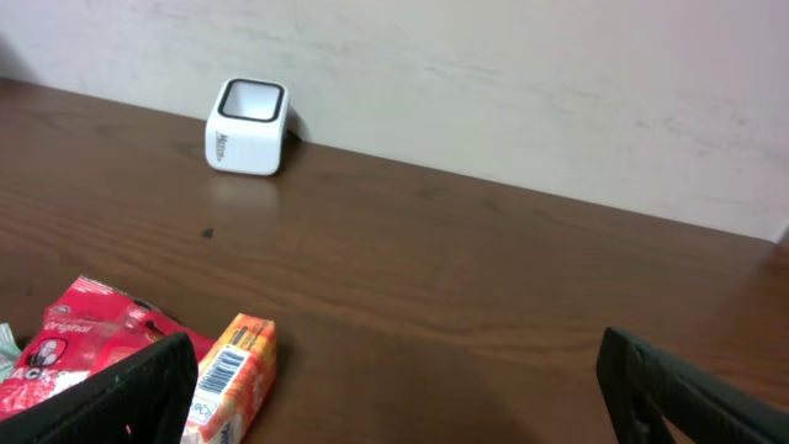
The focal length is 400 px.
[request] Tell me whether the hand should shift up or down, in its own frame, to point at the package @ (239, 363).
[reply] Down
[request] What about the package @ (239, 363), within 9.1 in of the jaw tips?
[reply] Yes
